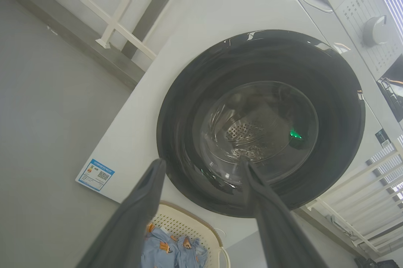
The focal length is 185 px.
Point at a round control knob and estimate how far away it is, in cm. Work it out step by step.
Position in the image: (376, 30)
Opposite edges: (372, 17), (377, 44)
Span in the image = √((377 - 372)² + (44 - 17)²) = 27 px
True span ≈ 5.1 cm
Depth = focal length · true span / span in the image = 185 · 5.1 / 27 = 34.9 cm
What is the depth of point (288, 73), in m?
0.359
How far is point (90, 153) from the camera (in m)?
0.628
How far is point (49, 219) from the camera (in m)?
0.428
